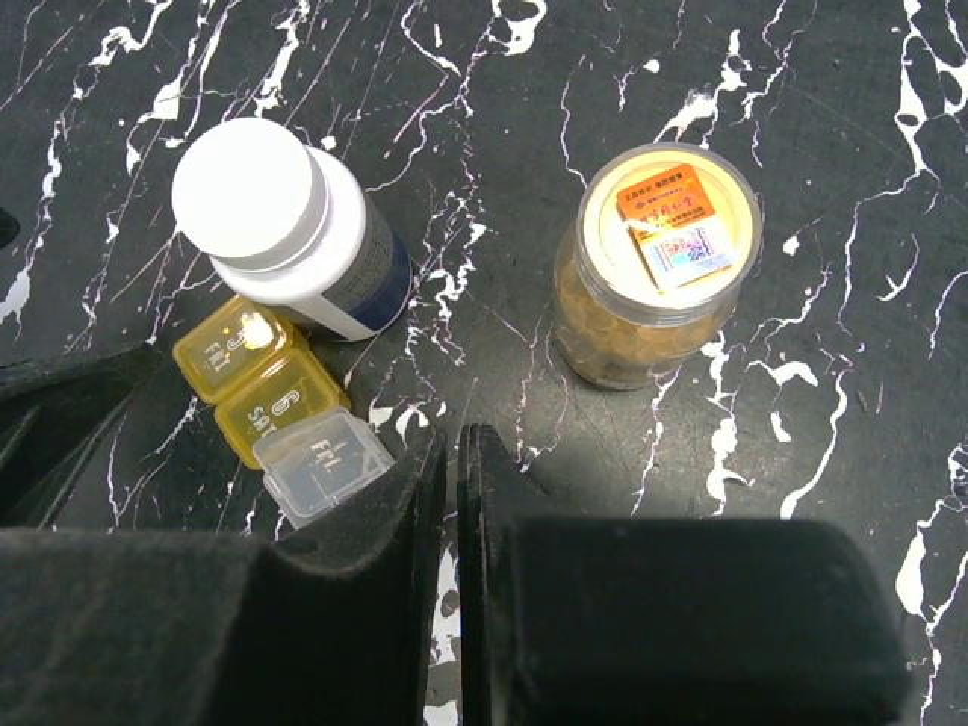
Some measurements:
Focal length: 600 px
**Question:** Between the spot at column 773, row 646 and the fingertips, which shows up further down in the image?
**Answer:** The spot at column 773, row 646.

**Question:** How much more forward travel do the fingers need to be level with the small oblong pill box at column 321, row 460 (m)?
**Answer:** 0.021 meters.

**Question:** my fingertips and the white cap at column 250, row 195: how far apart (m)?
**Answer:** 0.081 meters.

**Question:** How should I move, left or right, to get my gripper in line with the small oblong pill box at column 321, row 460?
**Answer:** Left.

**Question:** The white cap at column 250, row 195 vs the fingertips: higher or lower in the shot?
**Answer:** Higher.

